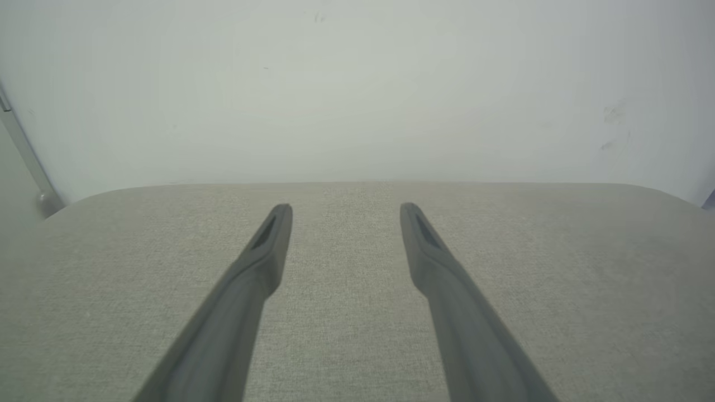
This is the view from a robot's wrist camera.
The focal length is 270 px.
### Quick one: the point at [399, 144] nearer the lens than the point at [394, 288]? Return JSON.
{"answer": false}

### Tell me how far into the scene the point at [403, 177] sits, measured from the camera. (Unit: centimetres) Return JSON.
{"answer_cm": 68.2}

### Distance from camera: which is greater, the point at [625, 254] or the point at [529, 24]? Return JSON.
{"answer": "point at [529, 24]"}

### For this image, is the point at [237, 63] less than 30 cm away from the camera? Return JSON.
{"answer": false}

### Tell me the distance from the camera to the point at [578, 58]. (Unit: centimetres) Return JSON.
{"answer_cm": 58.7}

